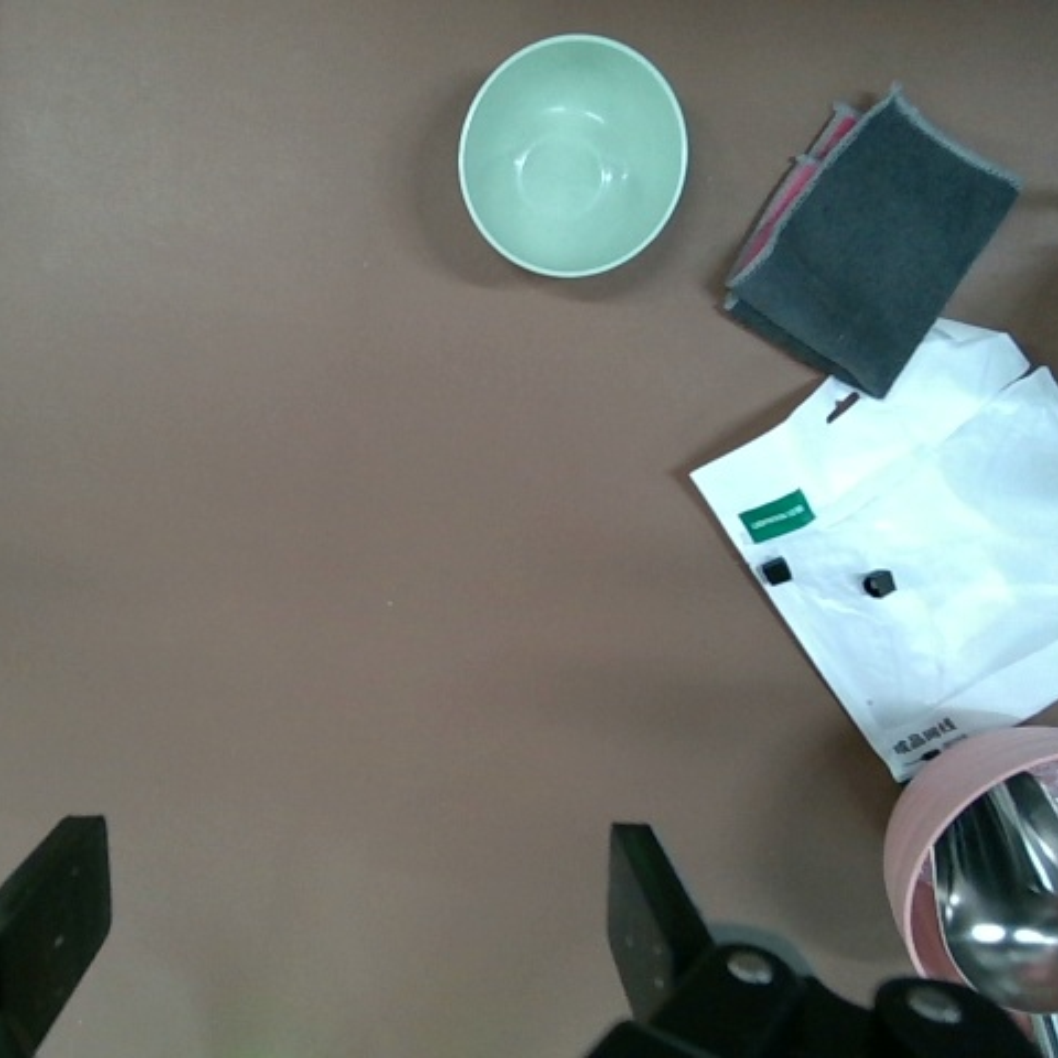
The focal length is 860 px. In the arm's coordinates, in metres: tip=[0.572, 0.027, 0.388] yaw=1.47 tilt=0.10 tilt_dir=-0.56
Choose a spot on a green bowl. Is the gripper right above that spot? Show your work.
Green bowl: pixel (576, 153)
Where the gripper would land: (425, 501)
Offset right in the image ≈ 0.088 m
Offset up in the image ≈ 0.205 m
Image right, in the arm's axes = (cos(yaw), sin(yaw)) = (cos(1.47), sin(1.47)) = (0.101, 0.995)
Image up, in the arm's axes = (-sin(yaw), cos(yaw)) = (-0.995, 0.101)
Move = offset right · image right + offset up · image up = 0.088 · (0.101, 0.995) + 0.205 · (-0.995, 0.101) = (-0.195, 0.108) m
Target = tip + move = (0.572, 0.027) + (-0.195, 0.108) = (0.377, 0.135) m
Distance to move = √((-0.195)² + 0.108²) = 0.223 m
Lined up (within 0.02 m)? 0.223 ≥ 0.02, so no
